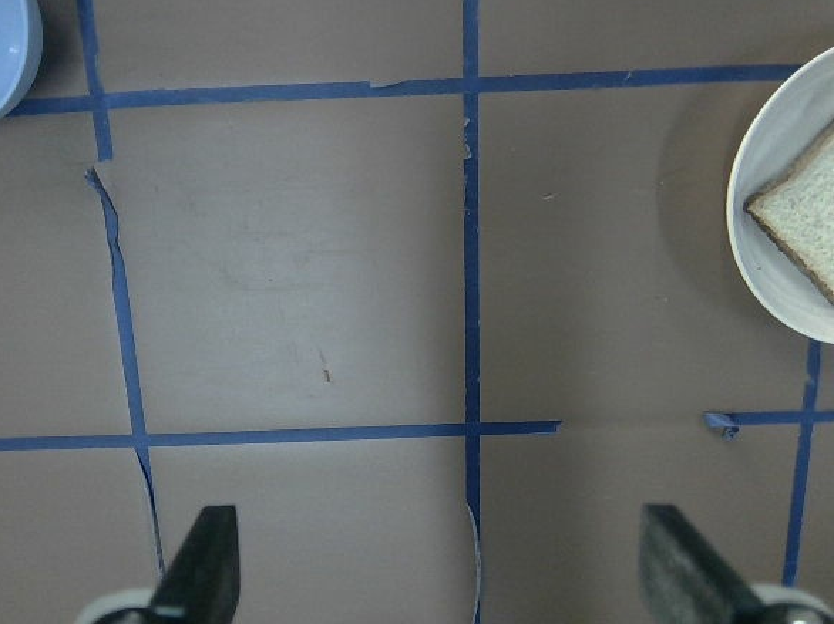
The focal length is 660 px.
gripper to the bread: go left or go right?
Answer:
Right.
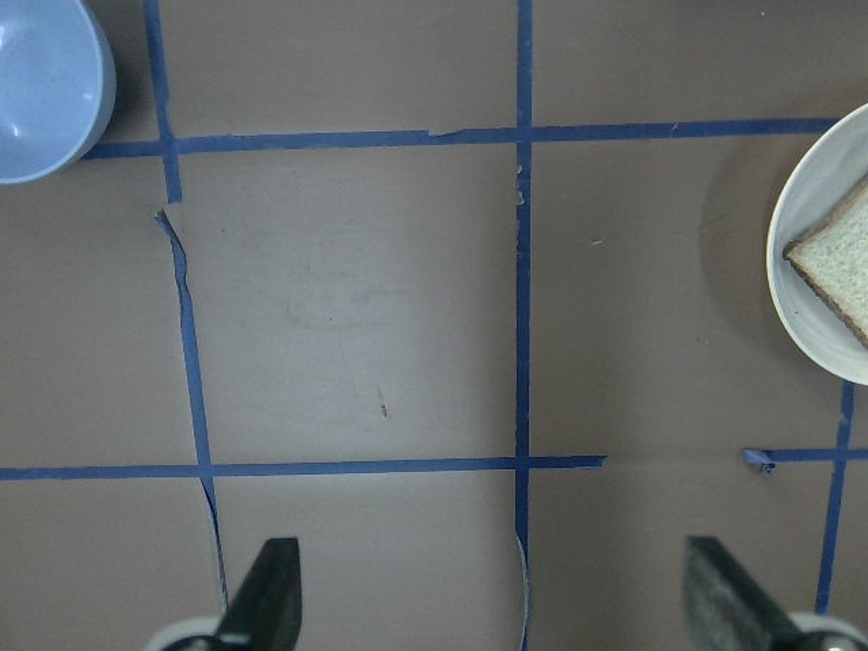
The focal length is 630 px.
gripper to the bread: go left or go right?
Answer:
Right.
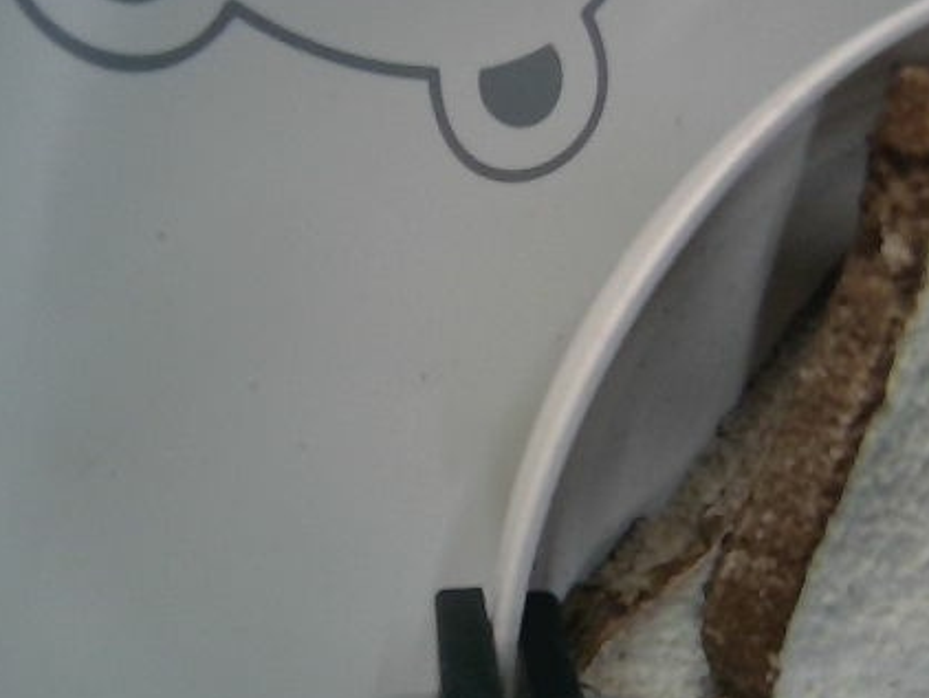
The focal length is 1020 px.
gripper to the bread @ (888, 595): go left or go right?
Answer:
Right.
